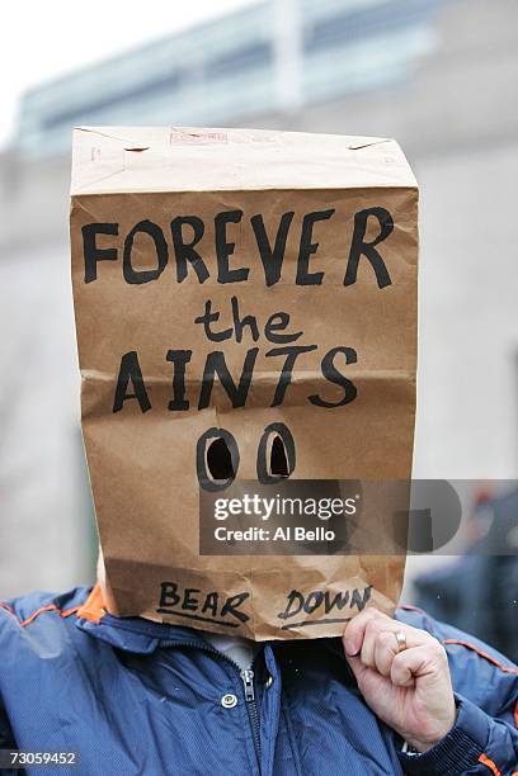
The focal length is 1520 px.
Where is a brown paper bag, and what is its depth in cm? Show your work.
Location: (246, 368)
Edge pixels: (231, 132), (258, 638)
Size in the image = √((258 − 231)² + (638 − 132)²) = 507 px
True size ≈ 43.0 cm
Distance = focal length × true size / size in the image = 1520 × 43.0 / 507 = 128.9 cm
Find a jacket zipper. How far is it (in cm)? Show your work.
Location: (245, 684)
Edge pixels: (197, 642), (259, 775)
Size in the image = √((259 − 197)² + (775 − 642)²) = 147 px
True size ≈ 13.0 cm
Distance = focal length × true size / size in the image = 1520 × 13.0 / 147 = 134.4 cm
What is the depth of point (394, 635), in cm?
132.7
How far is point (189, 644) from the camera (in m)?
1.36
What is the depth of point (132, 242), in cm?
127.3
